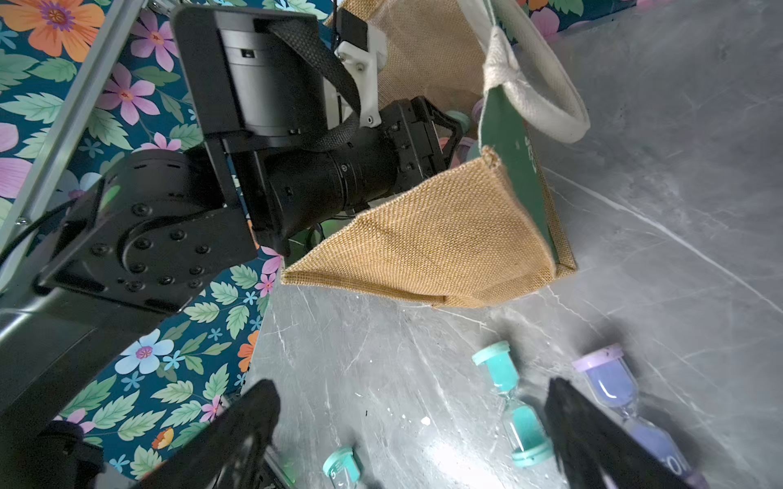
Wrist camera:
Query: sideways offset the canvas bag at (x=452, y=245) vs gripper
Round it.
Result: 4 centimeters right
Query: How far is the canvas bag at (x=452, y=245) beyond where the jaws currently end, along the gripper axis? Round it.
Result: about 13 centimeters
